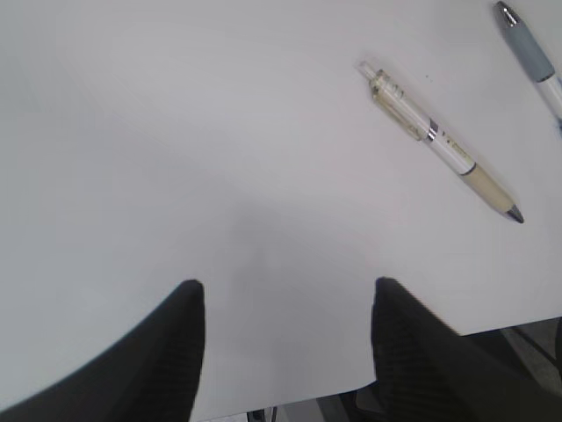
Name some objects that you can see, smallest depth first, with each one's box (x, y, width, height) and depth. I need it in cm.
- beige and white pen: [358, 62, 166, 161], 25.9 cm
- gray and white pen: [494, 1, 68, 133], 27.1 cm

